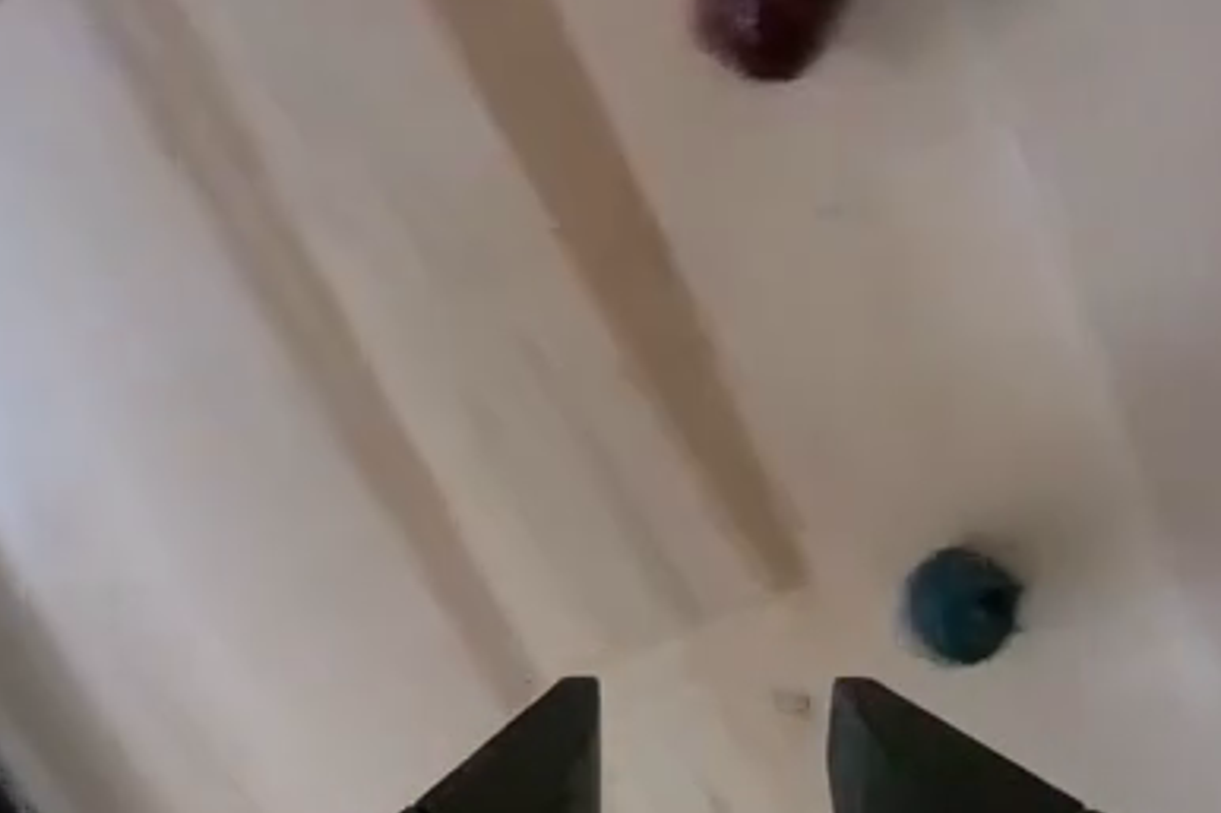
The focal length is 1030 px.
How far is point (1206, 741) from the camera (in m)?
0.14
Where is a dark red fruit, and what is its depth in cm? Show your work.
Position in the image: (741, 23)
Edge pixels: (697, 26), (833, 26)
Apparent size = 833 - 697 = 136 px
True size: about 1.4 cm
Depth = focal length * true size / apparent size = 1030 * 1.4 / 136 = 10.6 cm
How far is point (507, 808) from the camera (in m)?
0.07
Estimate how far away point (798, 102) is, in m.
0.12
